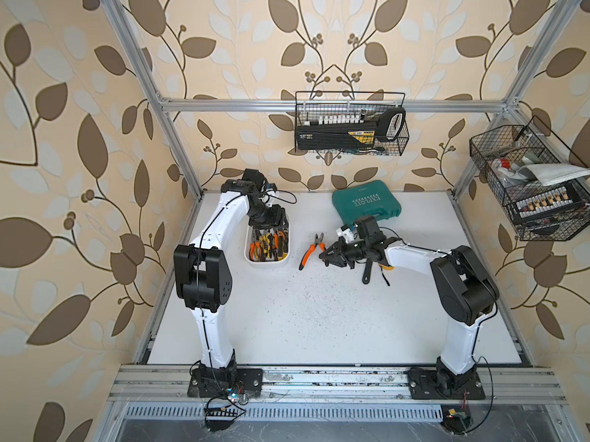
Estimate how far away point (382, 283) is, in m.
0.95
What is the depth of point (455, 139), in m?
1.05
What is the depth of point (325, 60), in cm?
84.1
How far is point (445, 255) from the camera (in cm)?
55.8
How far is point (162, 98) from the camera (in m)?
0.92
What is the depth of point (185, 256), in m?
0.51
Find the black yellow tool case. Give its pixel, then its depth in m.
(310, 137), 0.846 m
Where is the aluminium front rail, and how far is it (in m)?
(130, 383), 0.766 m
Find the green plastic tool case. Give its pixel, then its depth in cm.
(372, 200), 113.3 cm
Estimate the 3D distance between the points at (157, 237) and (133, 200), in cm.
17.7
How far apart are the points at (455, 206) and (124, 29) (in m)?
1.34
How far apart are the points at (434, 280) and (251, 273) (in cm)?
63.9
